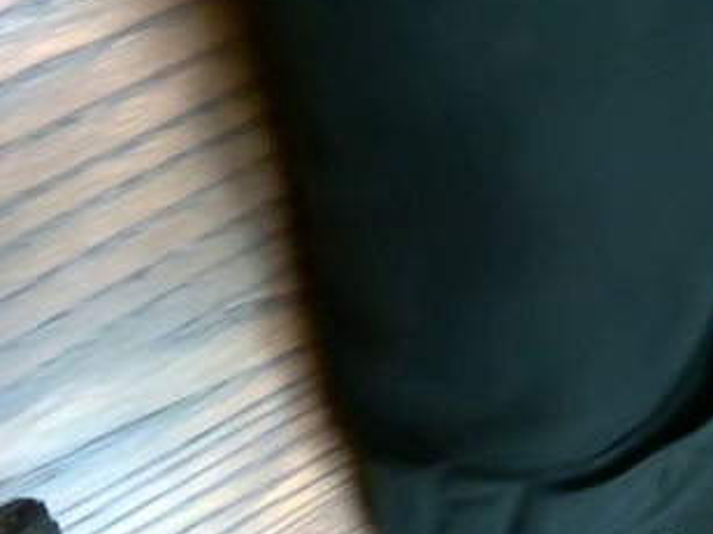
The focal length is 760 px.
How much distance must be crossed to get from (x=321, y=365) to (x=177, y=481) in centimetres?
3.5

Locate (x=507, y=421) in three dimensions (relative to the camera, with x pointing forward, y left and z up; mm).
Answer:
(141, -29, -29)

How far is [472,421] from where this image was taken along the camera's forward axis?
14.1 cm

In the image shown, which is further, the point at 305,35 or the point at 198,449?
the point at 198,449

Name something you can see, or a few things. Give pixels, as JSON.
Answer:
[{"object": "black T-shirt", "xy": [598, 254]}]

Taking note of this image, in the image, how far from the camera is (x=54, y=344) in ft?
0.40

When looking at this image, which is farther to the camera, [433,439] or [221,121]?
[433,439]

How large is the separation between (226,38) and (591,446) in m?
0.10

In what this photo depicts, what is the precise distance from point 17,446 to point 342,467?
0.230ft

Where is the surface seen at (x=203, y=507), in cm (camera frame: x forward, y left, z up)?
(15.2, 3.0, -4.8)

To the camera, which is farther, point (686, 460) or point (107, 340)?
point (686, 460)

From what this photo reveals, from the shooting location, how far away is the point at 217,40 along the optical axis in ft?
0.39

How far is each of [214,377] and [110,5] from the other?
0.218 ft

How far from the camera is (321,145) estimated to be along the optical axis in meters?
0.12

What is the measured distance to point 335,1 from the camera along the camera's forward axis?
0.10 m

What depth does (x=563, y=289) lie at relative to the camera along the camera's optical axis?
0.434 ft

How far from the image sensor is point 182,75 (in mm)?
118

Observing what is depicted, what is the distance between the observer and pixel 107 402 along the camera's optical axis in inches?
5.20
